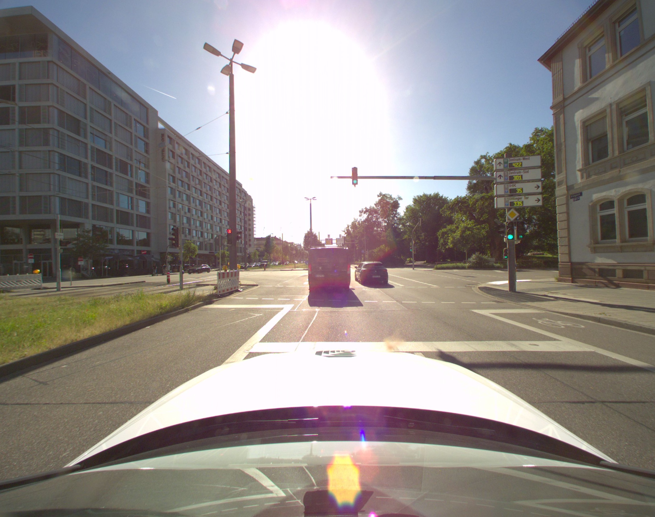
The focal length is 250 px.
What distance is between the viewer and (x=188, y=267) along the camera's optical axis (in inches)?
2138

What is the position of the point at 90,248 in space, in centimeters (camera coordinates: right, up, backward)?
(-3415, 122, -3464)

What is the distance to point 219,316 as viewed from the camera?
691 cm

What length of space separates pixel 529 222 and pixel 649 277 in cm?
4102

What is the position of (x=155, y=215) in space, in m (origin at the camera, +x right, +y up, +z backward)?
(-37.96, 8.71, -52.75)

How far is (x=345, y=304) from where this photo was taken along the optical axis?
8.68 m

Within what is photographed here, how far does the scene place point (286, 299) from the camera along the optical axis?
31.9 feet

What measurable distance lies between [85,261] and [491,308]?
172ft

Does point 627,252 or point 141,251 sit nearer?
point 627,252

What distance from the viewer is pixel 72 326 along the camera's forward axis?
16.7ft

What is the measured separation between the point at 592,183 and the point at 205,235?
245 ft

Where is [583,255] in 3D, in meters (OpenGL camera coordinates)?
(12.16, 0.07, -11.87)

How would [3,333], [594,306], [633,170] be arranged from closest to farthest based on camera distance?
[3,333] → [594,306] → [633,170]

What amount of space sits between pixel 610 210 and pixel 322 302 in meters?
13.3

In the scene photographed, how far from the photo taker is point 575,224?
12188 mm

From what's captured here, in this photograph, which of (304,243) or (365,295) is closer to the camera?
(365,295)

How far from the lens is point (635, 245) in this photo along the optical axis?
977 centimetres

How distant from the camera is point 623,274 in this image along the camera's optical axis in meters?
10.2

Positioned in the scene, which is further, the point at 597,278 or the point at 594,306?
the point at 597,278

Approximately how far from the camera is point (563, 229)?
12.8 metres

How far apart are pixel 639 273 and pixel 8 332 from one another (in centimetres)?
1926

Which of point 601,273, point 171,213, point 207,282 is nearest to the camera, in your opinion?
point 601,273

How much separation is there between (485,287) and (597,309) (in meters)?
5.83
